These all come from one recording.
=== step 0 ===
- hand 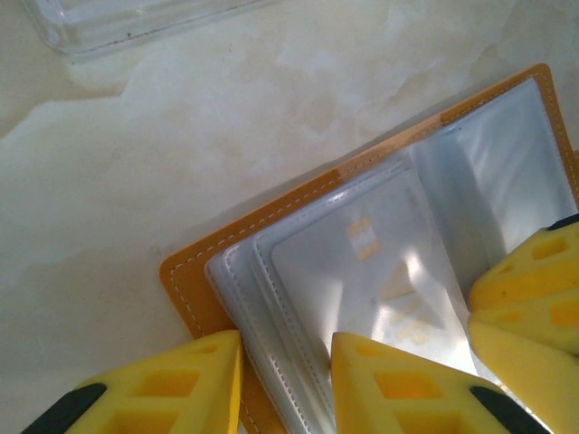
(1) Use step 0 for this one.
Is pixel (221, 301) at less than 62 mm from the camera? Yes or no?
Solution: no
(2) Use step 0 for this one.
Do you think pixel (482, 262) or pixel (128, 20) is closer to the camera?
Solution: pixel (128, 20)
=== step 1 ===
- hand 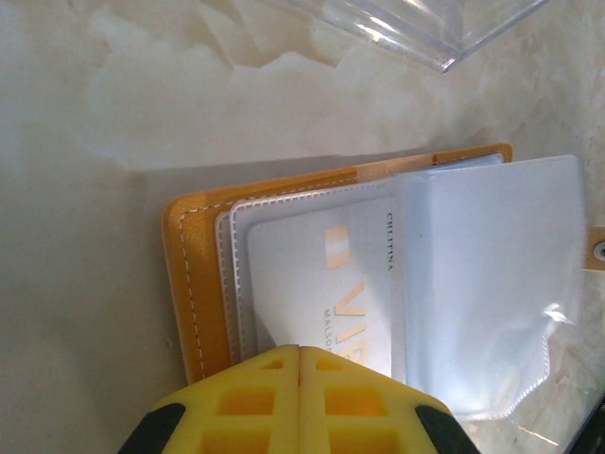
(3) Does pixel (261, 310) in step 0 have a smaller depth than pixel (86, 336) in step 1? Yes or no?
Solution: no
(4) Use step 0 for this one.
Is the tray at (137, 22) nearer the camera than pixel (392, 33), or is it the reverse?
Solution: the tray at (137, 22)
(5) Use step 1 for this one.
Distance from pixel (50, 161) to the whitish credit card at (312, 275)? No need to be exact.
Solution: approx. 63 mm
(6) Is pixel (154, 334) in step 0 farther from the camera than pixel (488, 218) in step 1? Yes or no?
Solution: no
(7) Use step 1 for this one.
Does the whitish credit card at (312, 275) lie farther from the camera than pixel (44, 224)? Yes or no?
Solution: yes
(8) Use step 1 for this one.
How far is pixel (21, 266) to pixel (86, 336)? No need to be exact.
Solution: approx. 18 mm
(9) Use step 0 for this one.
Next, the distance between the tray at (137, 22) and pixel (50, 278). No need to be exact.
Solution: approx. 64 mm
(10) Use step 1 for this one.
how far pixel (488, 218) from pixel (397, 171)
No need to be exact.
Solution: approx. 36 mm
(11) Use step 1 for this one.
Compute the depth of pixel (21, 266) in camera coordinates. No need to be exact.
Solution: approx. 66 mm
